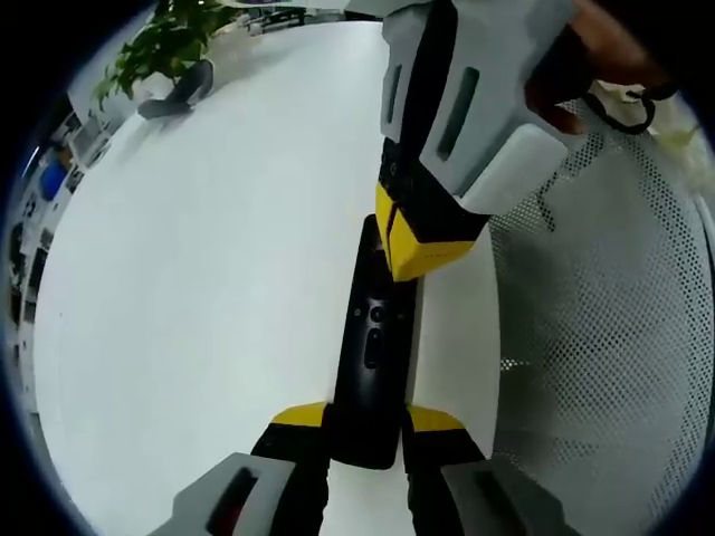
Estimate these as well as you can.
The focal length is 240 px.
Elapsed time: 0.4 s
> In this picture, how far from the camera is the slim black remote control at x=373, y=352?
Looks like 12.2 centimetres.
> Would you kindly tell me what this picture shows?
The picture shows two grippers with yellow tips at either end of a black remote control over a white table.
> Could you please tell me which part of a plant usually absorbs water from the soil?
The roots usually absorb water from the soil.
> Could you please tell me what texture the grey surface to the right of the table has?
A mesh with small holes
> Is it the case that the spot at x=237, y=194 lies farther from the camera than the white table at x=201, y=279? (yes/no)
Yes.
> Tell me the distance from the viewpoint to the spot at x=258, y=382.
12.7 centimetres, roughly.
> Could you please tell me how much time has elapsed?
The elapsed time is 0.4 s.
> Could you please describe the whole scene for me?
A gripper with yellow-tipped fingers holds one end of a slim black remote control above a white table, while another yellow-tipped gripper reaches the other end. A leafy green plant stands at the far side of the table, and a grey mesh surface is visible on the right. The view is rounded with dark corners, and there is clutter in the background on the left.
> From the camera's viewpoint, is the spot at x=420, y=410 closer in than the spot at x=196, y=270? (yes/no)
Yes.
